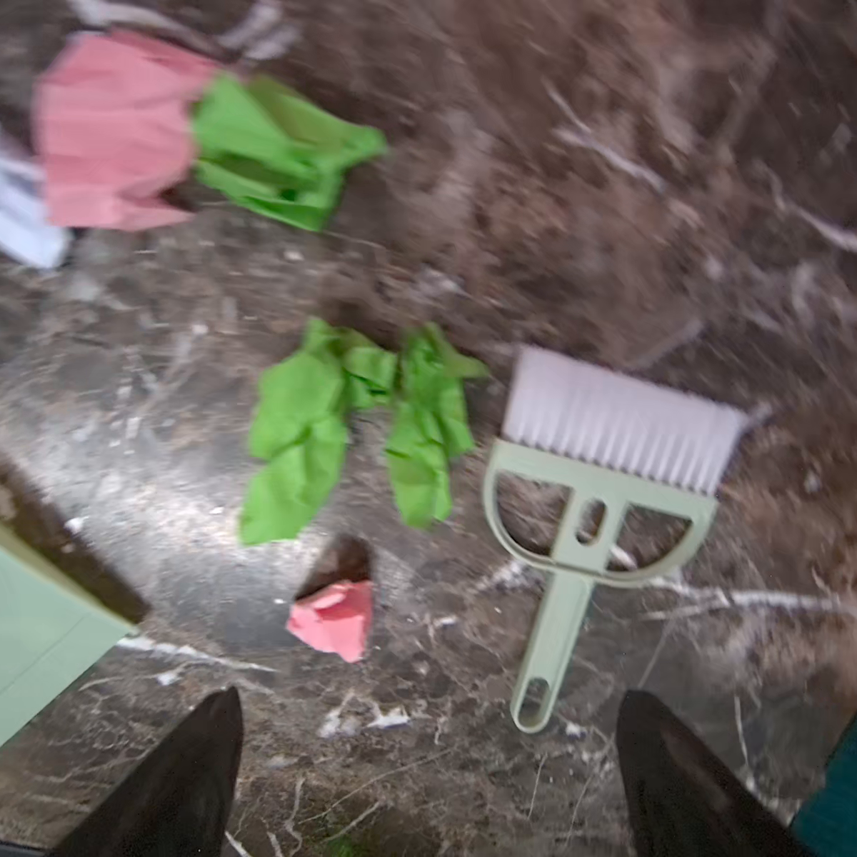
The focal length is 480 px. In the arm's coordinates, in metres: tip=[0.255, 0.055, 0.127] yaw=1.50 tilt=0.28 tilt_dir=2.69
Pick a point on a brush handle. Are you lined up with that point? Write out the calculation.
Brush handle: at (562, 611)
Going straight down, the gripper lands at: (391, 506)
Gap right in the image ≈ 0.081 m
Gap up in the image ≈ -0.050 m
Image right, in the arm's axes = (cos(yaw), sin(yaw)) = (cos(1.50), sin(1.50)) = (0.071, 0.997)
Image up, in the arm's axes = (-sin(yaw), cos(yaw)) = (-0.997, 0.071)
Move = gap right × image right + gap up × image up = 0.081 × (0.071, 0.997) + (-0.050) × (-0.997, 0.071) = (0.056, 0.077) m
Goal = tip + move = (0.255, 0.055) + (0.056, 0.077) = (0.311, 0.132) m
Distance to move = √(0.056² + 0.077²) = 0.095 m
Lined up (within 0.02 m)? 0.095 ≥ 0.02, so no
